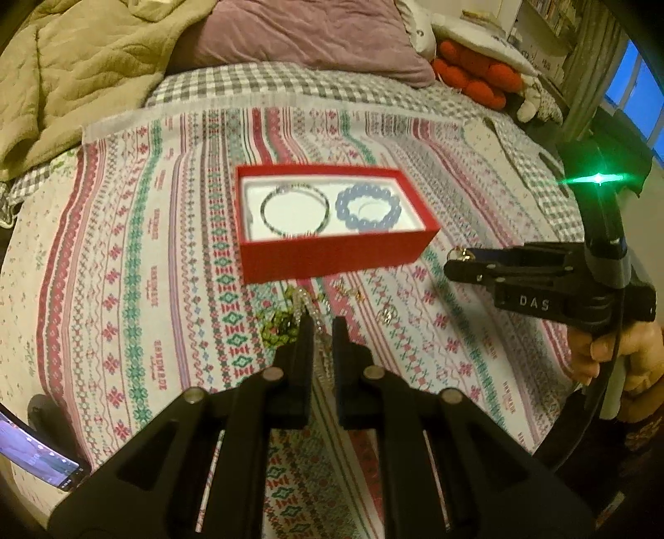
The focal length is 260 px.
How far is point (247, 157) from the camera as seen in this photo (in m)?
0.30

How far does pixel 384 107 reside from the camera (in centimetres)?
42.8

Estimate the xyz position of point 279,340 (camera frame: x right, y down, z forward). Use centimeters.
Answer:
(-3.2, 5.9, 18.4)

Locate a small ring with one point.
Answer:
(460, 253)

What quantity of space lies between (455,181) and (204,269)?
39.8 centimetres

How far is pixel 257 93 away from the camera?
0.34 m

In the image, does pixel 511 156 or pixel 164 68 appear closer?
pixel 164 68

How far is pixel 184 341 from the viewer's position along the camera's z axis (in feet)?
0.57

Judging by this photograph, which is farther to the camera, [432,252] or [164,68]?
[164,68]

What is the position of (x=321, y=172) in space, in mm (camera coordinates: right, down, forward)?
(0, -88, 245)

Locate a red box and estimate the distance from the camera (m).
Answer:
[332, 253], 0.206 m

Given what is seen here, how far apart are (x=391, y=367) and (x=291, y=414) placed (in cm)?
15.6

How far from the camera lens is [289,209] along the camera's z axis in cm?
22.2

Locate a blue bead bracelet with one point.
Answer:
(368,207)

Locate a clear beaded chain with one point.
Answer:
(309, 307)

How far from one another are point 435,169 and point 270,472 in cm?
45.1

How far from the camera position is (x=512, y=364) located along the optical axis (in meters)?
0.21

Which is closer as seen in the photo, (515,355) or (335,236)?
(335,236)

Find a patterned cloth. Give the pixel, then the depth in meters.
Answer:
[125, 270], 0.189 meters

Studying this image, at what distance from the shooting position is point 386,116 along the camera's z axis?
0.41 m

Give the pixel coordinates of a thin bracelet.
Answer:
(296, 215)

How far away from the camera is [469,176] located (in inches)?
15.72

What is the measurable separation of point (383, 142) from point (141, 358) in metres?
0.44
